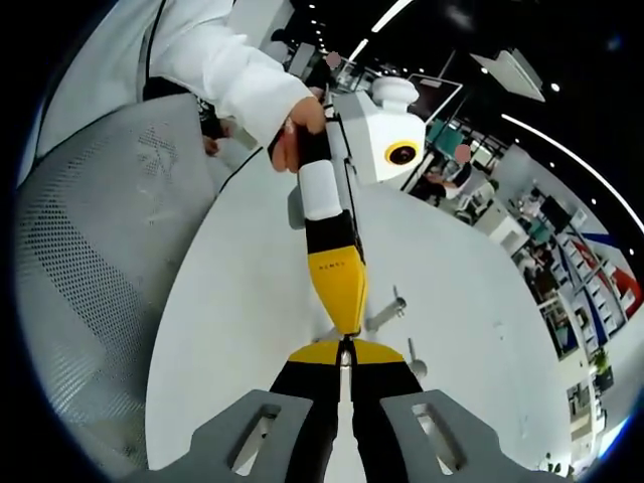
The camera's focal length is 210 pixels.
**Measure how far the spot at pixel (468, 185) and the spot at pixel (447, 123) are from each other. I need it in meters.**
approximately 1.23 metres

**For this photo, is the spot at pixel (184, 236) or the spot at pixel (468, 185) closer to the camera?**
the spot at pixel (184, 236)

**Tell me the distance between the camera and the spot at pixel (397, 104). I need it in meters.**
approximately 0.14 metres

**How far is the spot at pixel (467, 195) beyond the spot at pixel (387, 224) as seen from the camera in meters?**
approximately 1.79 metres

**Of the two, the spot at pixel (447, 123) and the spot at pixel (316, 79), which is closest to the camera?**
the spot at pixel (447, 123)

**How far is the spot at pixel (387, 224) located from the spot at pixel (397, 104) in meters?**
approximately 0.32 metres

